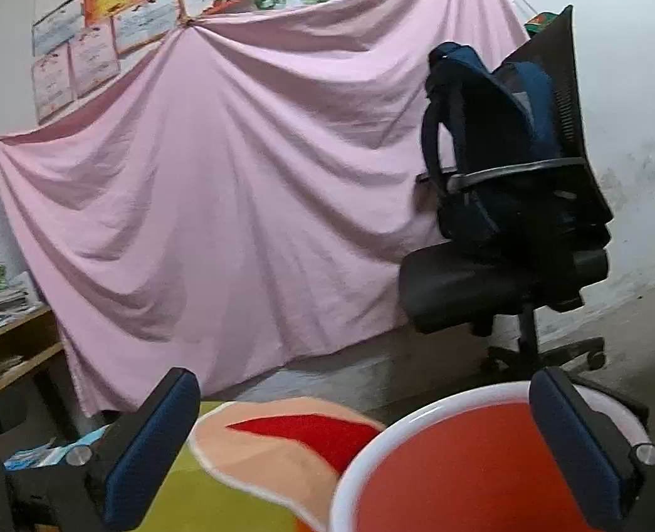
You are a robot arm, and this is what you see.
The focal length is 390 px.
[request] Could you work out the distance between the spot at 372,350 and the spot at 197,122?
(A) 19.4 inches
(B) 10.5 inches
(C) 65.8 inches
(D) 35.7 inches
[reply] D
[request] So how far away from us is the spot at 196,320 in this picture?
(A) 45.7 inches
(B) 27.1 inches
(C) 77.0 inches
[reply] A
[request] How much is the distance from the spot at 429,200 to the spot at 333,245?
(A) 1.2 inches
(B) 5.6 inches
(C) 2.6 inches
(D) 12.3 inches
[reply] D
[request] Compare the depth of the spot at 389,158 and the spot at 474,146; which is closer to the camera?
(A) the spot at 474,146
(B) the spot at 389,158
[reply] A
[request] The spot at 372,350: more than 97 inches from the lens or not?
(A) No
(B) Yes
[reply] A
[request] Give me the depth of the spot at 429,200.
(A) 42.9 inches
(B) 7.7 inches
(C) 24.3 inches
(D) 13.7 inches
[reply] A
